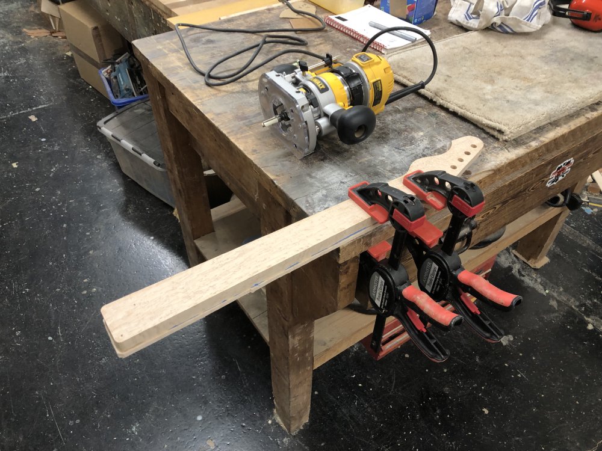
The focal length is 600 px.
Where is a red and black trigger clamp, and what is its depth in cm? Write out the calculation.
Location: (395, 275)
Edge pixels: (377, 183), (430, 358)
Size in the image = sqrt((430 - 377)^2 + (358 - 183)^2) = 183 px
True size ≈ 30.9 cm
Depth = focal length * true size / size in the image = 600 * 30.9 / 183 = 101.3 cm
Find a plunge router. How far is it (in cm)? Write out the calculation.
Location: (325, 100)
Edge pixels: (263, 114), (392, 85)
Size in the image = sqrt((392 - 263)^2 + (114 - 85)^2) = 132 px
True size ≈ 24.8 cm
Depth = focal length * true size / size in the image = 600 * 24.8 / 132 = 112.7 cm
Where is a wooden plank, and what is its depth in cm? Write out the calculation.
Location: (242, 275)
Edge pixels: (110, 335), (480, 148)
Size in the image = sqrt((480 - 110)^2 + (335 - 148)^2) = 415 px
True size ≈ 63.2 cm
Depth = focal length * true size / size in the image = 600 * 63.2 / 415 = 91.4 cm
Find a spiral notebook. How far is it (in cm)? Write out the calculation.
Location: (366, 31)
Edge pixels: (326, 17), (430, 35)
Size in the image = sqrt((430 - 326)^2 + (35 - 17)^2) = 106 px
True size ≈ 26.7 cm
Depth = focal length * true size / size in the image = 600 * 26.7 / 106 = 151.1 cm
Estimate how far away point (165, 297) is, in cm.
88.2
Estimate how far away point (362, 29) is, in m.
1.497
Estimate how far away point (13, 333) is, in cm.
191.0
